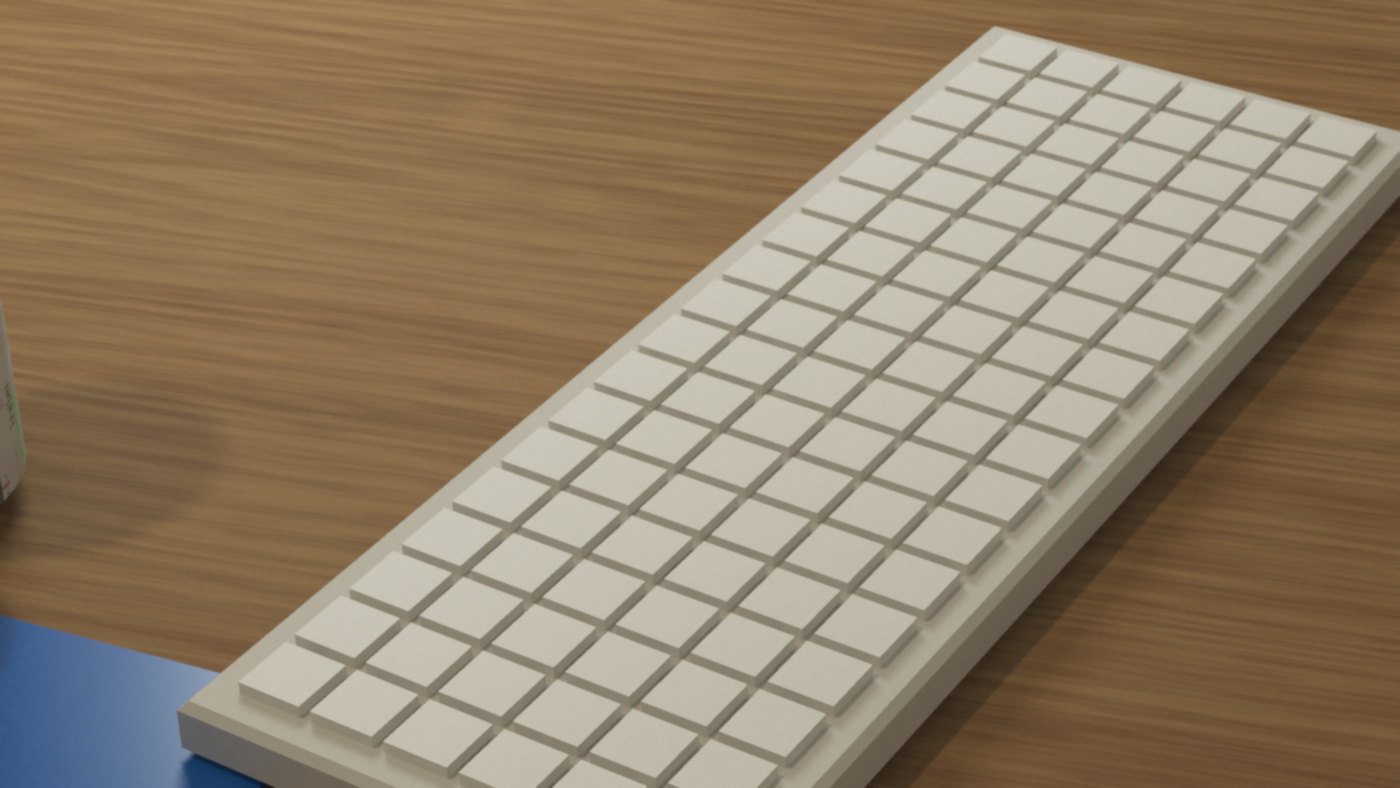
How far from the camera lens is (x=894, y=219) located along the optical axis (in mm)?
852

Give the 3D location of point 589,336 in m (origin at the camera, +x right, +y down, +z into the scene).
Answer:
(-0.028, -0.015, 0.845)

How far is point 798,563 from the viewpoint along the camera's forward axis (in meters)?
0.730

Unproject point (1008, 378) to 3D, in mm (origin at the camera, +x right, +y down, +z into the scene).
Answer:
(73, -4, 790)

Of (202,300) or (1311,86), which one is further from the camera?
(1311,86)

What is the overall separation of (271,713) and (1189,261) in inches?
10.63

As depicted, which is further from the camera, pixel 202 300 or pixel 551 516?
pixel 202 300

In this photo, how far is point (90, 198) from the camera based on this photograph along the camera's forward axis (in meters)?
0.909

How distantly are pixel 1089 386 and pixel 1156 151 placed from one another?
115 mm

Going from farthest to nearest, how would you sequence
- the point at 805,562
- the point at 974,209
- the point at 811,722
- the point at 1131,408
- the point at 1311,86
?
1. the point at 1311,86
2. the point at 974,209
3. the point at 1131,408
4. the point at 805,562
5. the point at 811,722

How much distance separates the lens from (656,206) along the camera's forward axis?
0.898m

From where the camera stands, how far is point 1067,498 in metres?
0.753

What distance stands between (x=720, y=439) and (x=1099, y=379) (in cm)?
9.2

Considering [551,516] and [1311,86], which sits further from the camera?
[1311,86]

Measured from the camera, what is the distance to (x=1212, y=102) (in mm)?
900

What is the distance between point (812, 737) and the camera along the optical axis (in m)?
0.684

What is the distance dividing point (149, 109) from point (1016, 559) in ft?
1.096

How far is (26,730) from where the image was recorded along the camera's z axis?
71.5cm

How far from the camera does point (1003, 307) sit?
816mm

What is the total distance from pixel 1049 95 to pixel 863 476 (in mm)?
184

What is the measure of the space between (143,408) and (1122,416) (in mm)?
239

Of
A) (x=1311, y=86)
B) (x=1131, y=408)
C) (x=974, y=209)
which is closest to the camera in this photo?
(x=1131, y=408)

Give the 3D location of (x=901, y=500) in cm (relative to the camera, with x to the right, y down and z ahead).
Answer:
(4.5, 2.4, 74.9)
